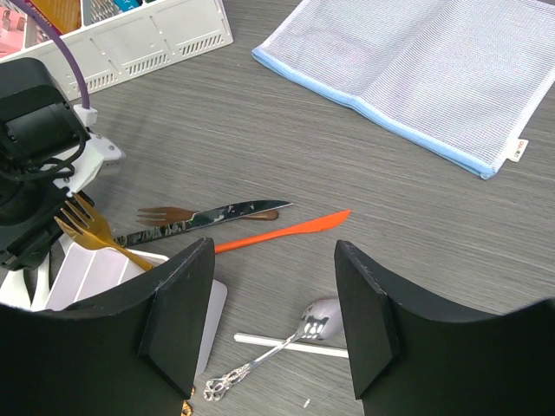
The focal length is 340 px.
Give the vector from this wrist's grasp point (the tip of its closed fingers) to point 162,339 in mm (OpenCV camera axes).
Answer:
(-27, 16, -63)

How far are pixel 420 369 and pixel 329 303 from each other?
27.3cm

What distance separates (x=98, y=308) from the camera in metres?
0.072

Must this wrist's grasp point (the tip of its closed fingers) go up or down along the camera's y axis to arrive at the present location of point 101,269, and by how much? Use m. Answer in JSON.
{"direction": "down", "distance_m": 0.036}

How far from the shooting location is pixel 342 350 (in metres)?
0.311

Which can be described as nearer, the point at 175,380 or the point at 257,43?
the point at 175,380

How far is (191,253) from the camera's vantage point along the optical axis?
125 mm

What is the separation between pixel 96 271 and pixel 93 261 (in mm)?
10

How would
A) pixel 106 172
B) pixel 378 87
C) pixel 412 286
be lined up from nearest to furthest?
pixel 412 286, pixel 378 87, pixel 106 172

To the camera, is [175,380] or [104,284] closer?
[175,380]

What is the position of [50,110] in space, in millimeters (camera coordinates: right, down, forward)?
(-171, -73, 251)

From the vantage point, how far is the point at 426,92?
1.265 ft

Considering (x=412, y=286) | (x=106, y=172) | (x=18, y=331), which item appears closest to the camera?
(x=18, y=331)

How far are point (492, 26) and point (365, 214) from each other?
28.1 centimetres

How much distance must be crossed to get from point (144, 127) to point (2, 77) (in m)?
0.209

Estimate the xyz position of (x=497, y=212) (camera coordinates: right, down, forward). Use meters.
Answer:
(0.214, 0.005, 0.330)

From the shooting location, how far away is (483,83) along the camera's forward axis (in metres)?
0.377

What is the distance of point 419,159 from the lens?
36.2cm

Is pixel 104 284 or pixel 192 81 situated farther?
pixel 192 81

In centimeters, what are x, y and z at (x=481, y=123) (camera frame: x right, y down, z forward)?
(21.7, -9.0, 36.0)

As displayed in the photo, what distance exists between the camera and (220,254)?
0.367m

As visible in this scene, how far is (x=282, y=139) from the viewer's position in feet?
1.317

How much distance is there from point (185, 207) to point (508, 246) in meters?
0.337

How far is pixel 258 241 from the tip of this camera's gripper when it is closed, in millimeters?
214

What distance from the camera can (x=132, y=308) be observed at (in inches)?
2.87

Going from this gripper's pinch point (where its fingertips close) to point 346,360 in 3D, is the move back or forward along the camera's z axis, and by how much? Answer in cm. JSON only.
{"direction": "forward", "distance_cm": 16.0}

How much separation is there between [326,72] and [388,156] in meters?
0.136
